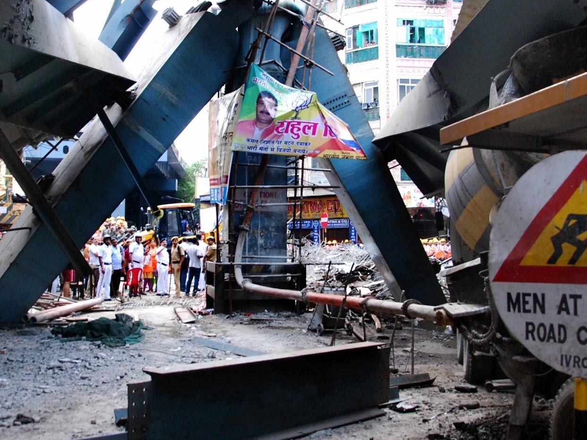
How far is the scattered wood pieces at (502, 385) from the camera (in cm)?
545.7
